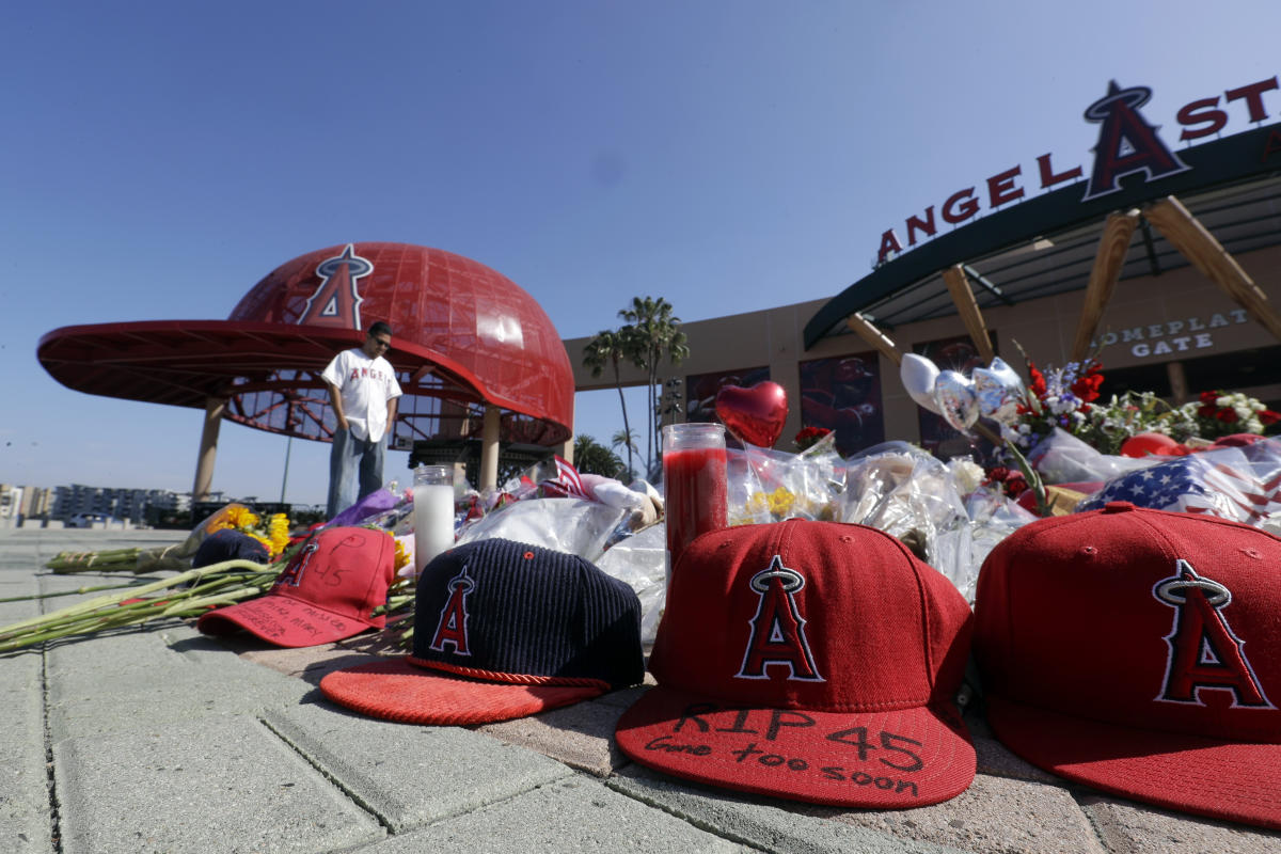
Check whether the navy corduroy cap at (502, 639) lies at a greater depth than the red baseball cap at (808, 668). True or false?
True.

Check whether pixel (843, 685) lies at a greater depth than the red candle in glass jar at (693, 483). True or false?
False.

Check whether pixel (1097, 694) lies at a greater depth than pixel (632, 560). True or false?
False.

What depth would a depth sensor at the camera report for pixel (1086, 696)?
About 17.2 inches from the camera.

